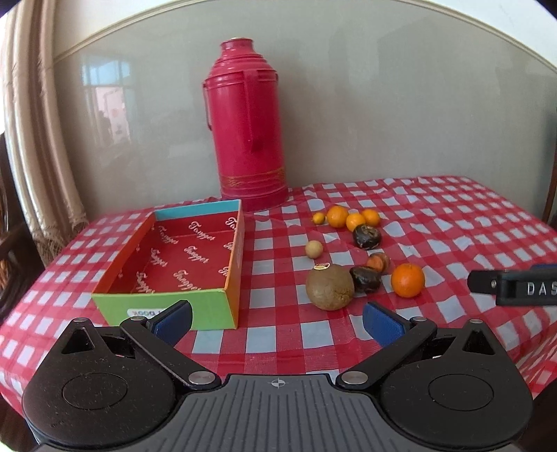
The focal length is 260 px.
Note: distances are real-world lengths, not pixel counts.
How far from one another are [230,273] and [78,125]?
687 mm

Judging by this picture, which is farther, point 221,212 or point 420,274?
point 221,212

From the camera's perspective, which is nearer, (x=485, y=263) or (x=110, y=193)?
(x=485, y=263)

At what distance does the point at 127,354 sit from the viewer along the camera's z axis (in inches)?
3.17

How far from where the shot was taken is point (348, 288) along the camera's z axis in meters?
0.26

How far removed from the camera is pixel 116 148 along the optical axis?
0.57 meters

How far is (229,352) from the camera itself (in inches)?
9.30

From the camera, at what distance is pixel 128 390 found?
0.161ft

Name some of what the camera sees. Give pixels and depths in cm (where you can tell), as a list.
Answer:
- tall red thermos (249, 125): 42.6 cm
- curtain (41, 167)
- small tan ball (314, 249): 35.2 cm
- big brown round fruit (330, 286): 25.8 cm

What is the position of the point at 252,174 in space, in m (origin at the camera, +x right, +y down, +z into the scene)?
(-0.049, -0.128, 0.489)

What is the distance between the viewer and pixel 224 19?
0.44 m

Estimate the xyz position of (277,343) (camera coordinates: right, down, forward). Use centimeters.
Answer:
(0.0, 10.1, 24.2)

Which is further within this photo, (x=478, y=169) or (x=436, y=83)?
(x=478, y=169)

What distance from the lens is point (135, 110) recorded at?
533mm

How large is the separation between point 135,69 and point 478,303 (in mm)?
826

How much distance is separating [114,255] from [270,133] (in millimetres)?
377

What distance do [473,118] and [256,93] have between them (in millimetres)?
670

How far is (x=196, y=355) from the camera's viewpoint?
0.23 m
